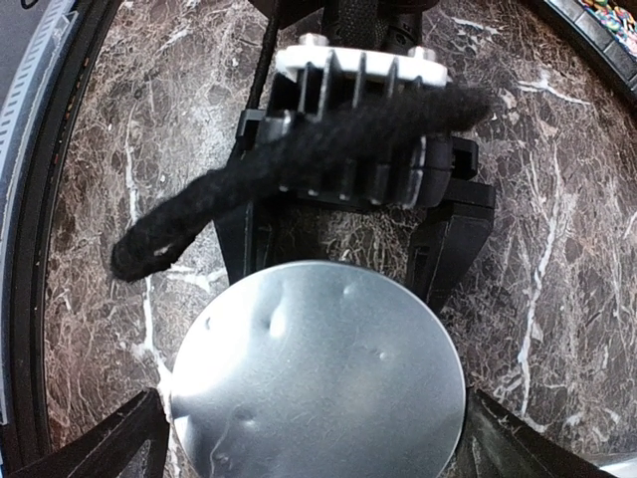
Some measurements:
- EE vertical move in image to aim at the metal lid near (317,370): Up.
